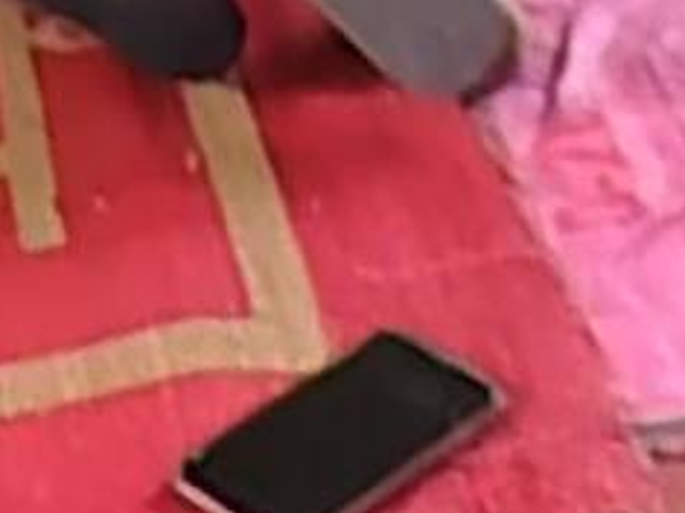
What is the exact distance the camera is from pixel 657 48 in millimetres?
1290

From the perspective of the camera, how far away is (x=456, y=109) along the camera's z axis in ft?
3.999

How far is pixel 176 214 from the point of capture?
112.3cm

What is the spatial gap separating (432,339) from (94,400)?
0.530 feet

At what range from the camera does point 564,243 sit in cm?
114.8

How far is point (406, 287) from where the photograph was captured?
1.109m

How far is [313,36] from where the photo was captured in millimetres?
1189

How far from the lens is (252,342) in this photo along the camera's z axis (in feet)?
3.445

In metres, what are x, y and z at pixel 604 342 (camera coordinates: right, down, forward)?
(0.123, 0.041, 1.089)

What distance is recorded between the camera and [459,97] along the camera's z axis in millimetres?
1223

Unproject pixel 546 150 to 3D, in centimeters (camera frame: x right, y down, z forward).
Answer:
(10.6, -5.6, 120.2)

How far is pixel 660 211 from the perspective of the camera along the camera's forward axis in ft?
3.841

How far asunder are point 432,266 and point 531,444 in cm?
14.2

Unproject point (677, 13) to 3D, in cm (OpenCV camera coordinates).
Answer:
(19.0, -13.9, 132.0)
